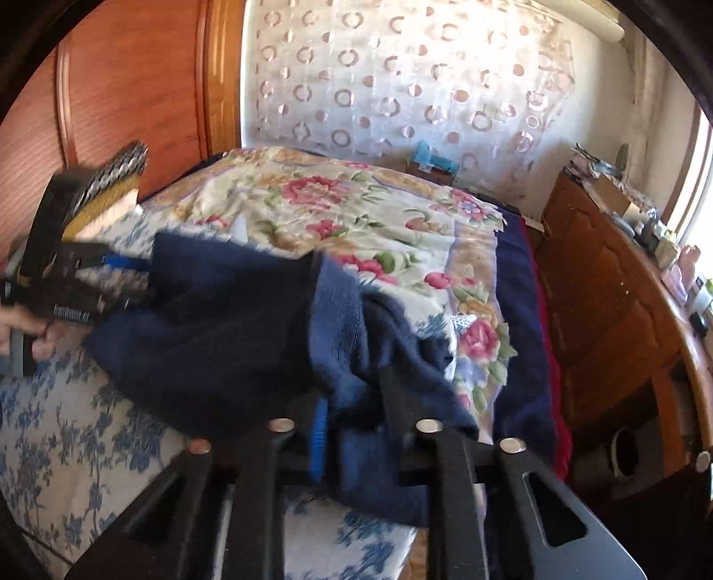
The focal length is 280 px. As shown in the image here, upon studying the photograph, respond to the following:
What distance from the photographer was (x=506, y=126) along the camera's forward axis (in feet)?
4.52

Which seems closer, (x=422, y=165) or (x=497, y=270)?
(x=497, y=270)

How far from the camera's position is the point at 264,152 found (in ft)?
3.98

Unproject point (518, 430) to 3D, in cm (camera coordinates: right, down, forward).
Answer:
(35.8, 26.9, 50.1)

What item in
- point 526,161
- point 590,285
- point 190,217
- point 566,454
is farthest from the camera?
point 526,161

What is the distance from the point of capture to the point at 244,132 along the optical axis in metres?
1.89

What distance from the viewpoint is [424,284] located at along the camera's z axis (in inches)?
29.02

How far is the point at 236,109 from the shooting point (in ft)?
5.50

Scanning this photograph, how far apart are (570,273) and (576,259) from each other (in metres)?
0.09

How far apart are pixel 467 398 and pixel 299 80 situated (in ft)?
7.04

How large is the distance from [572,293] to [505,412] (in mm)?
1119

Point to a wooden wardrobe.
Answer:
(134, 89)

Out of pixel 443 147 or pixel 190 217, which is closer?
pixel 190 217

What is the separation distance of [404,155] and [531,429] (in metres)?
1.85

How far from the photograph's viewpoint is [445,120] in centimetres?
151.0

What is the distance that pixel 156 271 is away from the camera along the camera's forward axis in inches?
6.87

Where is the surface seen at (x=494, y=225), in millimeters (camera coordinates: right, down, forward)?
(606, -360, 1090)

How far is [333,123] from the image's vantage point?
1.71 metres
